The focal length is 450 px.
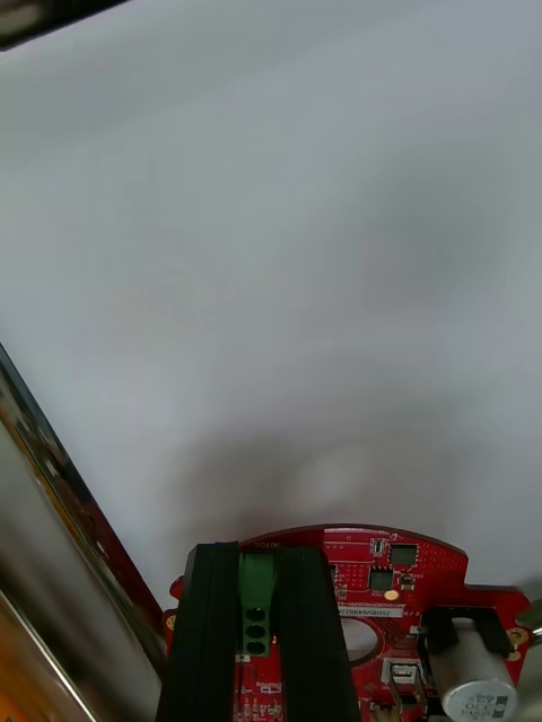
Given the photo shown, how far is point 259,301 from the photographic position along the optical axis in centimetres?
11.7

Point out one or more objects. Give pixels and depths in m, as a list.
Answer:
- round red circuit board (412, 581): 0.133 m

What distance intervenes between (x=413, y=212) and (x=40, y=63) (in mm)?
95

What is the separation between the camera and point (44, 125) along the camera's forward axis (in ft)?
0.332

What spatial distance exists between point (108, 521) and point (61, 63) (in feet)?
0.390

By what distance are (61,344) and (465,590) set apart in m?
0.140

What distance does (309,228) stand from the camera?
11.3cm

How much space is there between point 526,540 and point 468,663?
0.047 metres

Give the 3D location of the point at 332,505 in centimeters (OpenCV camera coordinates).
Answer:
(2.2, 4.8, 13.6)

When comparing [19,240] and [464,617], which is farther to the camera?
[464,617]

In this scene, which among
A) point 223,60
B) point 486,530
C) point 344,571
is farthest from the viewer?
point 486,530

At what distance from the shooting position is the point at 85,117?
10.2 cm

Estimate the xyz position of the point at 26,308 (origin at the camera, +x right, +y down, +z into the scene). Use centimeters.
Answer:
(-5.9, -1.0, 11.2)

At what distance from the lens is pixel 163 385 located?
120 mm

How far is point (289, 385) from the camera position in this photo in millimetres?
124

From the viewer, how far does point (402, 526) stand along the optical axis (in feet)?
0.462

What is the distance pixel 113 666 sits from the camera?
141 millimetres

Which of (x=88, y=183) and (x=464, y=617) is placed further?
(x=464, y=617)
